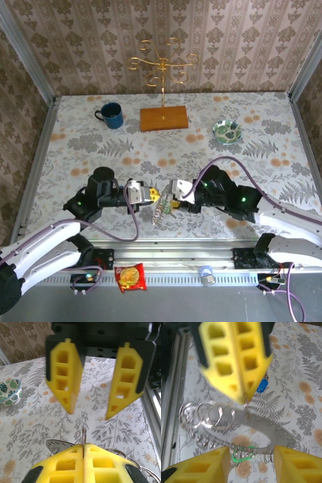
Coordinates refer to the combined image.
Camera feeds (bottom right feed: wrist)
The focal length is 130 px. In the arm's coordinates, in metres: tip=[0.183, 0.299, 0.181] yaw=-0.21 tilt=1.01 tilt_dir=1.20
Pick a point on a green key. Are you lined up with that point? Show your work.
Green key: pixel (243, 457)
Where the gripper would land, going straight down: (228, 470)
Gap right in the image ≈ 0.026 m
Gap up in the image ≈ 0.024 m
Image right, in the arm's axes = (cos(yaw), sin(yaw)) = (cos(-0.21), sin(-0.21)) = (0.978, -0.208)
Image up, in the arm's axes = (-sin(yaw), cos(yaw)) = (0.208, 0.978)
Move = gap right * image right + gap up * image up = 0.026 * (0.978, -0.208) + 0.024 * (0.208, 0.978) = (0.030, 0.018) m
New position = tip + move = (0.183, 0.299) + (0.030, 0.018) = (0.213, 0.317) m
Length of the move = sqrt(0.030^2 + 0.018^2) = 0.035 m
Lined up (within 0.02 m)? 0.035 >= 0.02, so no
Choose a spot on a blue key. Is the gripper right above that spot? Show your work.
Blue key: pixel (262, 385)
Where the gripper would land, going straight down: (228, 470)
Gap right in the image ≈ 0.074 m
Gap up in the image ≈ 0.196 m
Image right, in the arm's axes = (cos(yaw), sin(yaw)) = (cos(-0.21), sin(-0.21)) = (0.978, -0.208)
Image up, in the arm's axes = (-sin(yaw), cos(yaw)) = (0.208, 0.978)
Move = gap right * image right + gap up * image up = 0.074 * (0.978, -0.208) + 0.196 * (0.208, 0.978) = (0.113, 0.176) m
New position = tip + move = (0.183, 0.299) + (0.113, 0.176) = (0.296, 0.475) m
Length of the move = sqrt(0.113^2 + 0.176^2) = 0.209 m
Lined up (within 0.02 m)? 0.209 >= 0.02, so no
